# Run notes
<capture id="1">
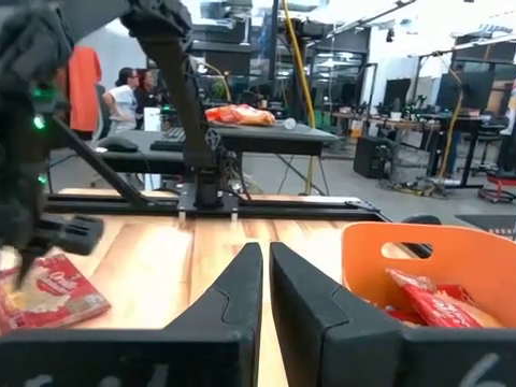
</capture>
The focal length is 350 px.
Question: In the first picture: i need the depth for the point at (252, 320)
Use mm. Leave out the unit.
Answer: 61

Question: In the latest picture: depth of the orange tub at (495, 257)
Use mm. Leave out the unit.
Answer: 376

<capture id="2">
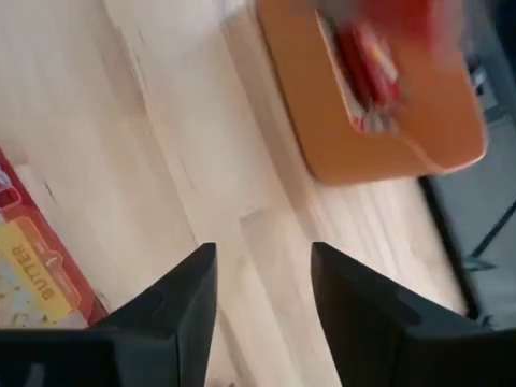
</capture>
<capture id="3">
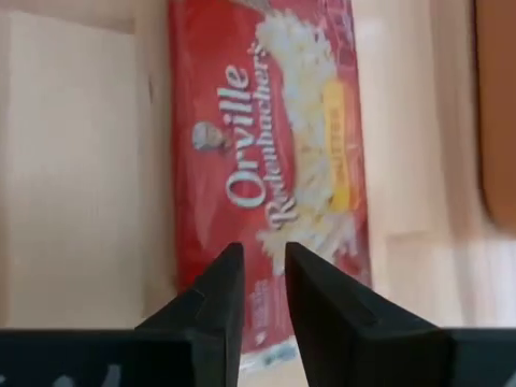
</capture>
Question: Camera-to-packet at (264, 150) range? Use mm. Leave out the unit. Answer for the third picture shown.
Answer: 154

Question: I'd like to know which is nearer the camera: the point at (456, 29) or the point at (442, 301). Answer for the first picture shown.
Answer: point at (442, 301)

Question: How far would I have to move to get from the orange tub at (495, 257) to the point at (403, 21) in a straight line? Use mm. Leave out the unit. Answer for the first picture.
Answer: 5483

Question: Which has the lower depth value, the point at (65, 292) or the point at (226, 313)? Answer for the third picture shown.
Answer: point at (226, 313)

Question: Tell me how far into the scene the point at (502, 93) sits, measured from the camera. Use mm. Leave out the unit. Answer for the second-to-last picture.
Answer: 2514

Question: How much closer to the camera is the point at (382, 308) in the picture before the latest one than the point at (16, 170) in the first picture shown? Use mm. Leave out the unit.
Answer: 234

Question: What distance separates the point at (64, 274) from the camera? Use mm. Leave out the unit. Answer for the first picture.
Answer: 445

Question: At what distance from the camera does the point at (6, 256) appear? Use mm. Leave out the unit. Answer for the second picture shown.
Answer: 184

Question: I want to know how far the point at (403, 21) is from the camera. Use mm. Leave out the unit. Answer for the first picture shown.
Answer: 4948

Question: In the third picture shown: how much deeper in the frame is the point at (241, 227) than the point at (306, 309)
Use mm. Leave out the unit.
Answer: 57

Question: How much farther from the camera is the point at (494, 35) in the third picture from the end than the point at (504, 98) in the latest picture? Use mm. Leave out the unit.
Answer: 4306

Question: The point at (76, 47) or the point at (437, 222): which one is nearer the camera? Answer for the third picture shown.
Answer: point at (76, 47)

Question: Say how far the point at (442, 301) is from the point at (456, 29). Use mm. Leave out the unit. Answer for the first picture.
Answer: 5475

